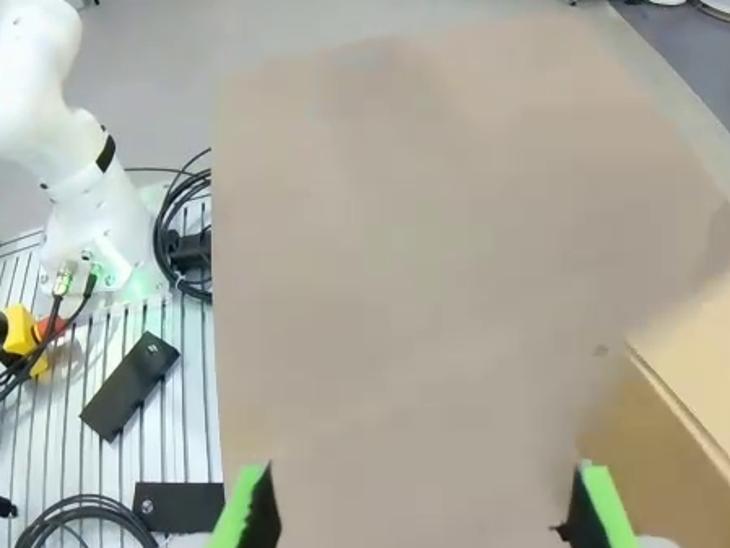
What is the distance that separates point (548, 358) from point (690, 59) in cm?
242.4

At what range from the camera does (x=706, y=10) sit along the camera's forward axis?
2506 millimetres

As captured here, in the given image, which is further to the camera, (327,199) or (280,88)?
(280,88)

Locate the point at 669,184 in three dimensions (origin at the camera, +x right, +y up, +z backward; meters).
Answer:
(0.354, 0.110, -0.611)

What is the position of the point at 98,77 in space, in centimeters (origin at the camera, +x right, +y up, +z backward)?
(-138.2, 103.6, -268.5)

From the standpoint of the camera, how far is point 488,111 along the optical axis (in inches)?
28.29

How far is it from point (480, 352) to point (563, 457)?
0.12 meters

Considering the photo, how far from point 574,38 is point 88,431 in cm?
90.2

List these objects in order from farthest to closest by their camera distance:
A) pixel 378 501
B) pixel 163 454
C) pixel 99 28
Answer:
pixel 99 28
pixel 163 454
pixel 378 501

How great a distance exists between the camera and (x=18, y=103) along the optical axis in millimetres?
515

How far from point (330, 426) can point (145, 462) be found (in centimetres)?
29.9

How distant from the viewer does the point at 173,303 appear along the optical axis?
0.78 m

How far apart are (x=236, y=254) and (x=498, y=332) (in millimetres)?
292

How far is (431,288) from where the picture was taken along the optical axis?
22.16 inches

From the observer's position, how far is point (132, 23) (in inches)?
118.57

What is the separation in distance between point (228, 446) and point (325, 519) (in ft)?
0.37

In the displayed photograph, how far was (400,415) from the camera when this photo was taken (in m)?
0.49

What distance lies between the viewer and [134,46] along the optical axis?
282.1 cm

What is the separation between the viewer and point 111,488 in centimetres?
62.7

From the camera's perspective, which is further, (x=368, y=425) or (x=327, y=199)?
(x=327, y=199)

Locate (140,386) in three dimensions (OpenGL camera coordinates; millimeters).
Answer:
(-288, -139, -694)

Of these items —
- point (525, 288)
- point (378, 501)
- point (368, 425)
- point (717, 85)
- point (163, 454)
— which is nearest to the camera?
point (378, 501)

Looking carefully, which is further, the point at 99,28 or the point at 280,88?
the point at 99,28
